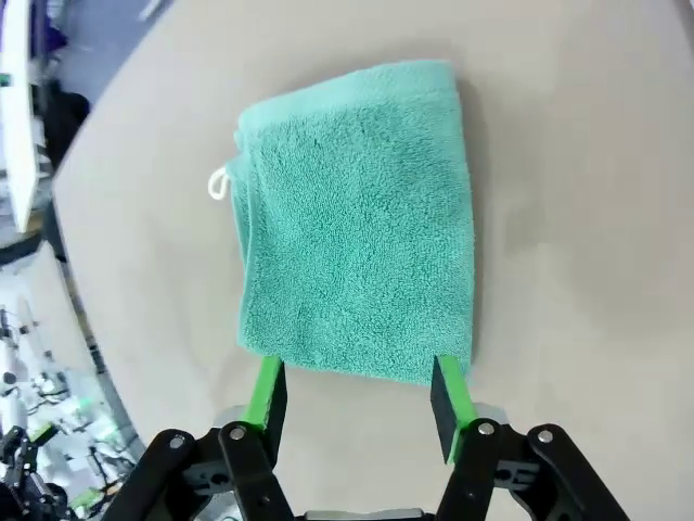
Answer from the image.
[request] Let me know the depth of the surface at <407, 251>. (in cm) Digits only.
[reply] 21.6
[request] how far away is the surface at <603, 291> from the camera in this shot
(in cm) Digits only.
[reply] 18.0
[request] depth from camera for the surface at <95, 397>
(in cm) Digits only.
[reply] 147.4
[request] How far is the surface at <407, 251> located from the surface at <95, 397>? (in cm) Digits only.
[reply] 183.7
